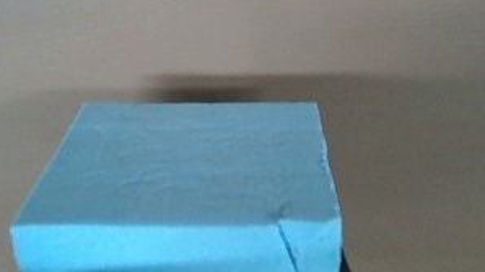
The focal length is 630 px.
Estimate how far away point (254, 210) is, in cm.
11.9
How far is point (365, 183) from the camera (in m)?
0.193
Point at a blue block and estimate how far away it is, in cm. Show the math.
Location: (174, 235)
Opposite edges: (20, 267), (339, 267)
Apparent size = 339 − 20 = 319 px
True size ≈ 5.9 cm
Depth = focal length × true size / apparent size = 630 × 5.9 / 319 = 11.7 cm
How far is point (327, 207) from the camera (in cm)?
12.0
